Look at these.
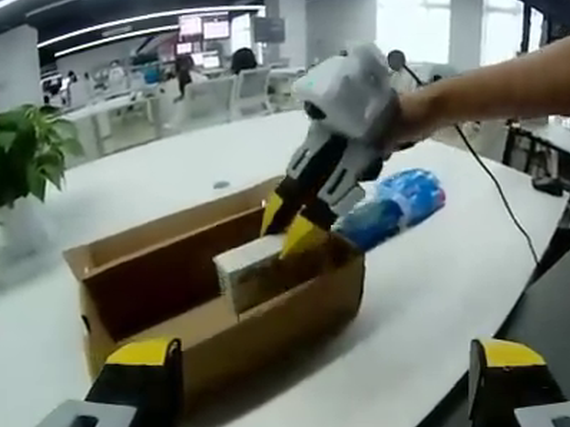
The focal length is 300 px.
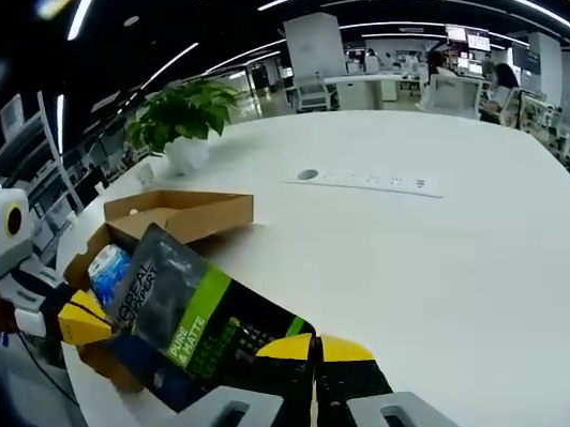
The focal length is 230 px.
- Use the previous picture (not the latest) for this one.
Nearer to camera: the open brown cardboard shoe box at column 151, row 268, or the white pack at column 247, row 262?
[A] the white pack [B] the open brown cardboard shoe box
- A
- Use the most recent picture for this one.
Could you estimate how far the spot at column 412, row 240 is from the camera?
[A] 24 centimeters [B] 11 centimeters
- A
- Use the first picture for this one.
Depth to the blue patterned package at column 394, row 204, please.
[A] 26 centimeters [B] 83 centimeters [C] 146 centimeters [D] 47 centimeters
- D
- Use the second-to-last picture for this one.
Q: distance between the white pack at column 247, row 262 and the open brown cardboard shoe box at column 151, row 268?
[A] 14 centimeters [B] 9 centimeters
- A
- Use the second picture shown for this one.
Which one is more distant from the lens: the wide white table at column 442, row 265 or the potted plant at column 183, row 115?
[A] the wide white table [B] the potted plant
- B
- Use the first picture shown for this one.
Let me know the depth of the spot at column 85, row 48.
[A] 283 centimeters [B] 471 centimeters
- B
